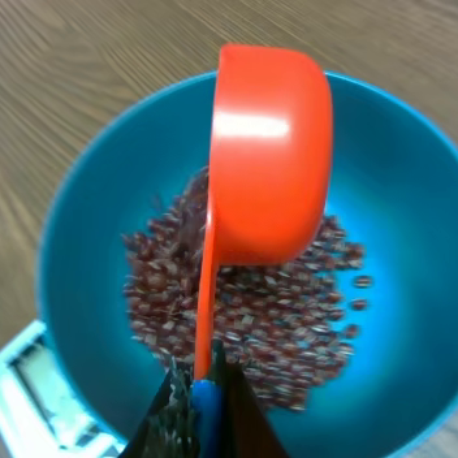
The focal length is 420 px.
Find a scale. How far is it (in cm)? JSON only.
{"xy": [55, 436], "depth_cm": 21.3}
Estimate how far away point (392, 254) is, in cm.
20.1
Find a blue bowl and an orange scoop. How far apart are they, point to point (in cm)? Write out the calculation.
Blue bowl: at (407, 199), depth ~ 18.5 cm
Orange scoop: at (271, 109), depth ~ 10.2 cm
Difference in the image plane ~ 7.2 cm
Depth difference = 18.5 - 10.2 = 8.3 cm
Straight-line distance = sqrt(difference in the image plane**2 + depth difference**2) = sqrt(7.2**2 + 8.3**2) = 11.0 cm
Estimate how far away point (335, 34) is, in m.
0.345
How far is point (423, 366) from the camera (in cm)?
15.5
